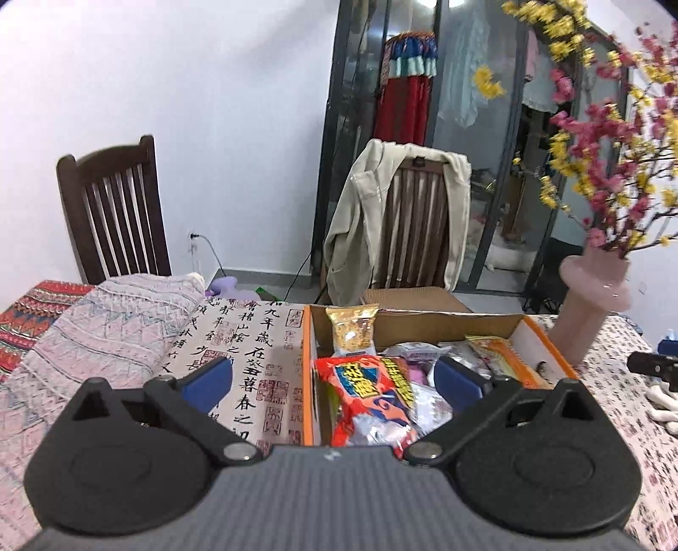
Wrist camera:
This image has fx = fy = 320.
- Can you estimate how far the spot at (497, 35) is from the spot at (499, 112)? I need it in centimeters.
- 60.4cm
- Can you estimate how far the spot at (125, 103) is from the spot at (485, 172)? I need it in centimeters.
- 205.9cm
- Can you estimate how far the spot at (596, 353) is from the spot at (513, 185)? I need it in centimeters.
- 345.1cm
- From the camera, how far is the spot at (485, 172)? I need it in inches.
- 74.5in
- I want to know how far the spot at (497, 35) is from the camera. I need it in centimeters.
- 144.7cm
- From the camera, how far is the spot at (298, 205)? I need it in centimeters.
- 166.6cm
